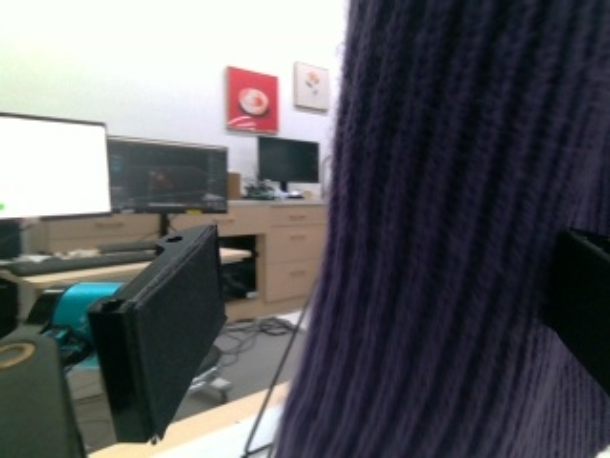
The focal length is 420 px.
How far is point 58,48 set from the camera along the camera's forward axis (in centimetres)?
276.1

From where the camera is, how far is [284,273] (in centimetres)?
316.8

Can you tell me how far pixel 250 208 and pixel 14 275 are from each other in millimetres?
1701

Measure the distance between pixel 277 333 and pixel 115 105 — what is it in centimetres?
191.1

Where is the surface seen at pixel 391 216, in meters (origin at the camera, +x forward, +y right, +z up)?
(0.098, 0.021, 0.003)

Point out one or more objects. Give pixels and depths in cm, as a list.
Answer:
- hat [471, 229]: 9.5 cm

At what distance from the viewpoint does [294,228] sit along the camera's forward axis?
10.517 feet

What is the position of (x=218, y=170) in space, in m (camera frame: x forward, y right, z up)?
(2.049, -0.412, 0.281)

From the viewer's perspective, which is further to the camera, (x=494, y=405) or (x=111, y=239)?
(x=111, y=239)

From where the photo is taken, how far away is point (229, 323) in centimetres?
293.4

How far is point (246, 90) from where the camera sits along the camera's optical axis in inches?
138.73

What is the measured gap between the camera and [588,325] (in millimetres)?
74

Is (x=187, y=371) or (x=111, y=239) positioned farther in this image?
(x=111, y=239)

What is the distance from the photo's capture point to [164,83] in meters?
3.151

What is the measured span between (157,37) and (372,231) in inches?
136.60

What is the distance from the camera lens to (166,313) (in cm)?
7.7

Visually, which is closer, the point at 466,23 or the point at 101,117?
the point at 466,23

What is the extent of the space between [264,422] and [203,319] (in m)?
0.392
